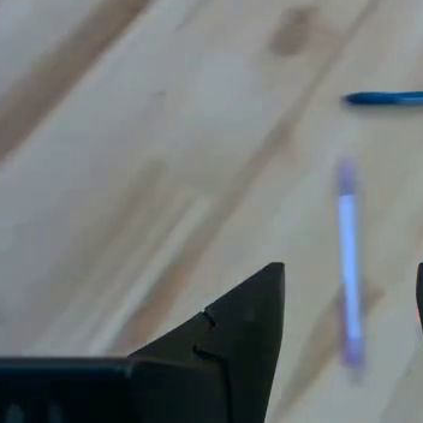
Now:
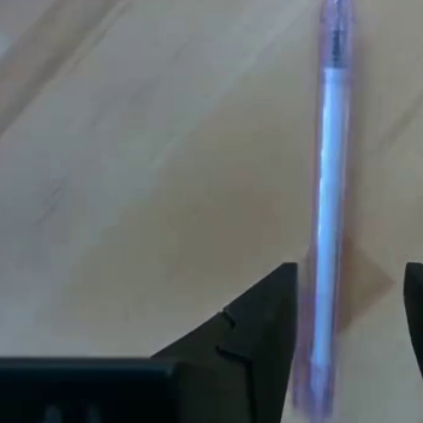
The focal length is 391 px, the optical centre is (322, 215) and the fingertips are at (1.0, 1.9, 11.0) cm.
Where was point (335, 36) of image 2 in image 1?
[345, 181]
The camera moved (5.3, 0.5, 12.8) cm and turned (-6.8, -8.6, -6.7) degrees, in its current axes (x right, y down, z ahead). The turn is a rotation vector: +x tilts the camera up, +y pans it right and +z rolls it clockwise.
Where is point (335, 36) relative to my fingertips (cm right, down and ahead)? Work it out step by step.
Match in image 1: (345, 181)
Lens distortion: small
Without the rotation = (345, 181) rotated by (6.8, 8.6, 6.7) degrees = (413, 139)
Shift in y = 139 - 36 = 103 px
Pixels from centre = 139 - 215 = -76 px
Depth = (focal length * move down - pixels from centre * move ahead) / shift = (391 * 0.5 - (-76) * 12.8) / 103 = (195.5 - (-972.8)) / 103 = 1168.3 / 103 = 11.3 cm
Right of the camera = (x - centre x) * depth / focal length = (335 - 322) * 11.3 / 391 = 0.4 cm
Down from the camera = (y - centre y) * depth / focal length = (36 - 215) * 11.3 / 391 = -5.2 cm
Offset = (right, down, depth) - fingertips = (0.4, -5.2, 11.3) - (1.0, 1.9, 11.0) = (-0.6, -7.1, 0.3) cm
Would closing now pinch that exact spot? no
